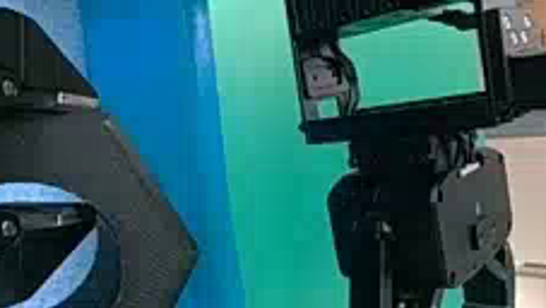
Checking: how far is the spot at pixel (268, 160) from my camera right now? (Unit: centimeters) 48.6cm
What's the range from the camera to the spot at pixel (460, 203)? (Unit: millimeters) 221mm
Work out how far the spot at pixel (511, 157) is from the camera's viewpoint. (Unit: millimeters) 2343mm
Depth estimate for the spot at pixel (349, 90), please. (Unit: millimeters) 273mm
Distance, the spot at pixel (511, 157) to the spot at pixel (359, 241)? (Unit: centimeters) 237.9cm
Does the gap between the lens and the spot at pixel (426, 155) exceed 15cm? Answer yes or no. Yes
